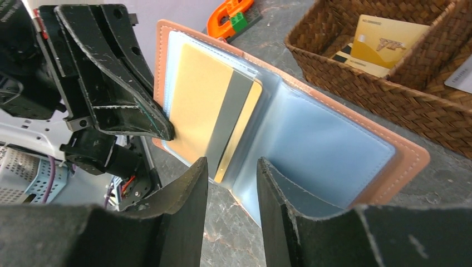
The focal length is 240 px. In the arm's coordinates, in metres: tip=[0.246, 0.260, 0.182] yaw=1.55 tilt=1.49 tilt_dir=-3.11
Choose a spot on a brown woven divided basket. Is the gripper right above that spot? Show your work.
Brown woven divided basket: at (427, 107)
Going straight down, the gripper lands at: (239, 165)
Error right in the image: about 0.123 m
Error up in the image: about 0.061 m
Image right, in the arm's axes = (cos(yaw), sin(yaw)) = (cos(1.55), sin(1.55)) = (0.021, 1.000)
Image up, in the arm's axes = (-sin(yaw), cos(yaw)) = (-1.000, 0.021)
Move = error right * image right + error up * image up = 0.123 * (0.021, 1.000) + 0.061 * (-1.000, 0.021) = (-0.058, 0.124) m
Target = tip + move = (0.246, 0.260) + (-0.058, 0.124) = (0.188, 0.384) m
Length of the move = sqrt((-0.058)^2 + 0.124^2) = 0.137 m
Lined up (within 0.02 m)? 0.137 >= 0.02, so no
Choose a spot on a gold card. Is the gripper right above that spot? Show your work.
Gold card: at (386, 37)
Going straight down, the gripper lands at: (239, 165)
Error right in the image: about 0.128 m
Error up in the image: about 0.187 m
Image right, in the arm's axes = (cos(yaw), sin(yaw)) = (cos(1.55), sin(1.55)) = (0.021, 1.000)
Image up, in the arm's axes = (-sin(yaw), cos(yaw)) = (-1.000, 0.021)
Move = error right * image right + error up * image up = 0.128 * (0.021, 1.000) + 0.187 * (-1.000, 0.021) = (-0.184, 0.132) m
Target = tip + move = (0.246, 0.260) + (-0.184, 0.132) = (0.062, 0.392) m
Length of the move = sqrt((-0.184)^2 + 0.132^2) = 0.226 m
Lined up (within 0.02 m)? 0.226 >= 0.02, so no
